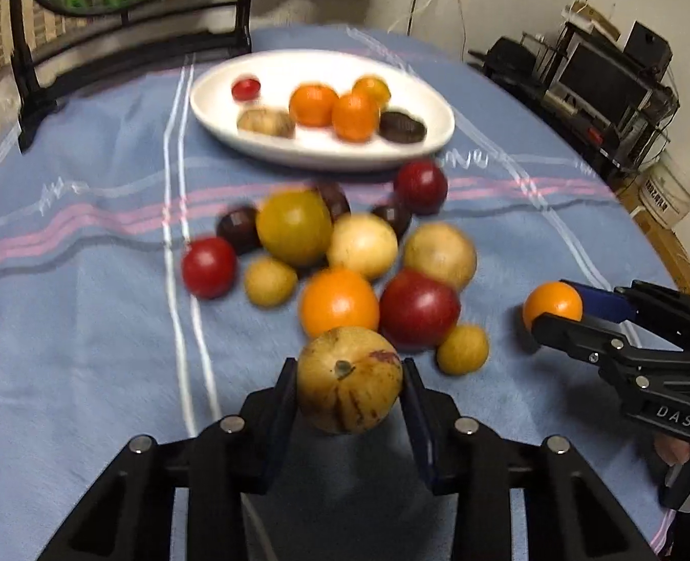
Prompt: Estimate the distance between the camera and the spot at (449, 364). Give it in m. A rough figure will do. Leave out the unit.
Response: 0.15

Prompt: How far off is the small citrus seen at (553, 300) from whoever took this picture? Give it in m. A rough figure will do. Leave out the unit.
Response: 0.14

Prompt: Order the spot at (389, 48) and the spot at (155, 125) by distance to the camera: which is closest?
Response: spot at (155, 125)

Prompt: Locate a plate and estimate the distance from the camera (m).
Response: (225, 130), 0.19m

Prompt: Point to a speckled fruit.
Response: (348, 378)

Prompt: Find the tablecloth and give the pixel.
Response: (91, 345)

